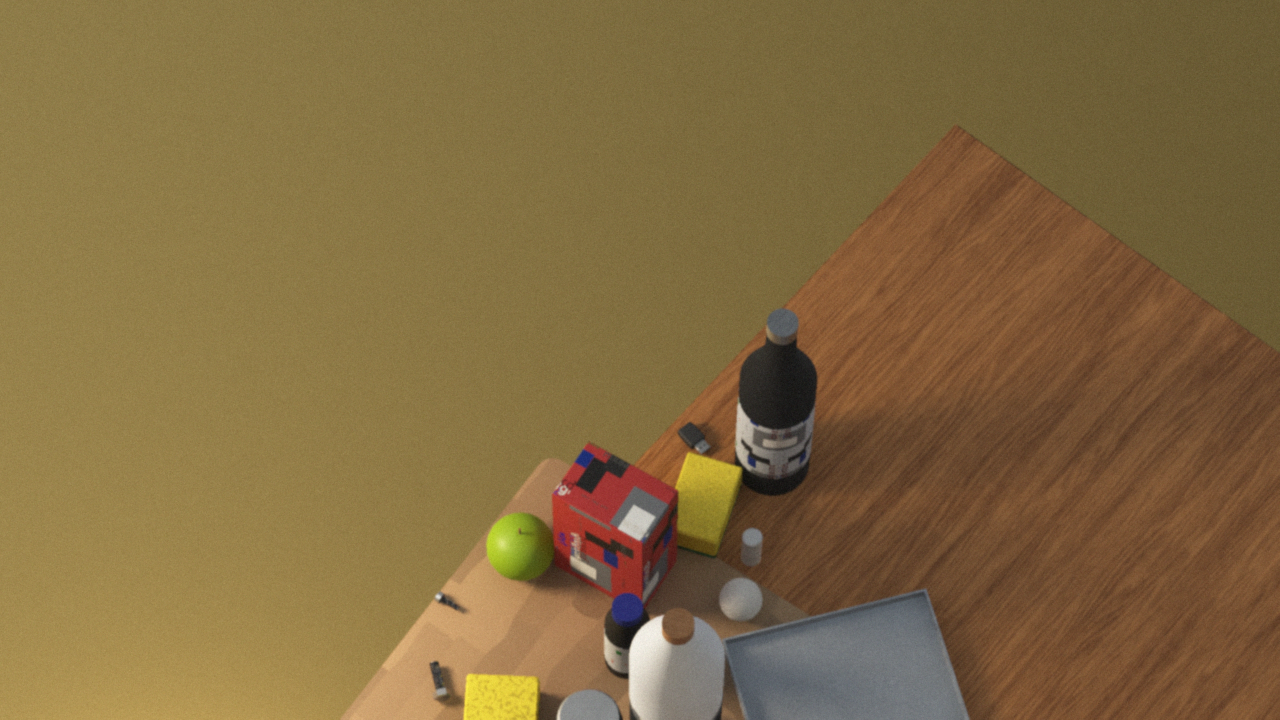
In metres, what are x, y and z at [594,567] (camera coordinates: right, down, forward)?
(-0.045, 0.205, 3.701)

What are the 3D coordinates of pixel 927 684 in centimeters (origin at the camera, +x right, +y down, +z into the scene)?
(28.3, 31.9, 369.5)

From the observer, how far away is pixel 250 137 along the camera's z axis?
4.71 m

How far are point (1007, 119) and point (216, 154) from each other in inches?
39.17

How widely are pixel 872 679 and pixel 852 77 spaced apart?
1.25 m

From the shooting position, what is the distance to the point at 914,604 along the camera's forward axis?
3734 millimetres

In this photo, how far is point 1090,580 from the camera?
3751 mm

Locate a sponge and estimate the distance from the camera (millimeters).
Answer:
(705, 503), 3745 millimeters

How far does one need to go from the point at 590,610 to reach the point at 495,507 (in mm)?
756

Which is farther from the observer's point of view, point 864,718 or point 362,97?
point 362,97

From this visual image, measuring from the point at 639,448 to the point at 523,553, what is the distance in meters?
0.83

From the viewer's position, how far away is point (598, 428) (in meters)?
4.53

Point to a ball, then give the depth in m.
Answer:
[740,599], 3.695 m

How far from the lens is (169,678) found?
4.37 meters

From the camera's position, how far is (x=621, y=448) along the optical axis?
4.51 meters

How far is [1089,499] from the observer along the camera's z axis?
3792mm

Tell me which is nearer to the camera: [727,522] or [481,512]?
[727,522]

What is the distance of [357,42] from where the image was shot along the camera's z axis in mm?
4778
